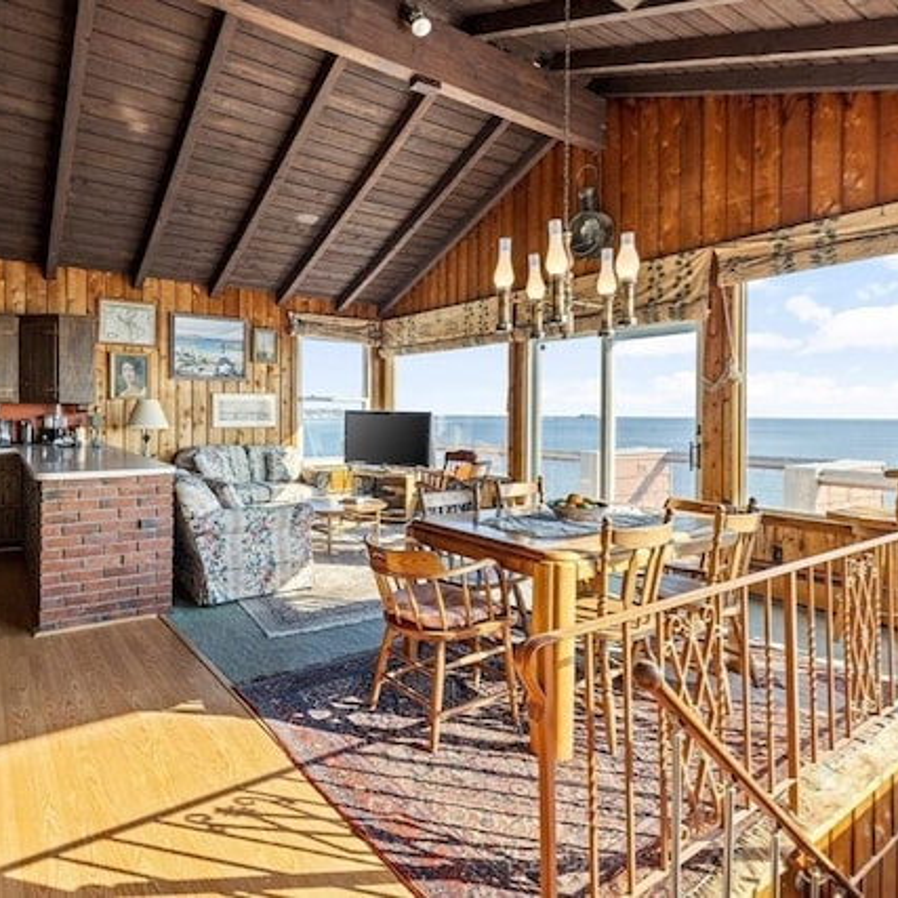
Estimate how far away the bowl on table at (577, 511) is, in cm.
319.7
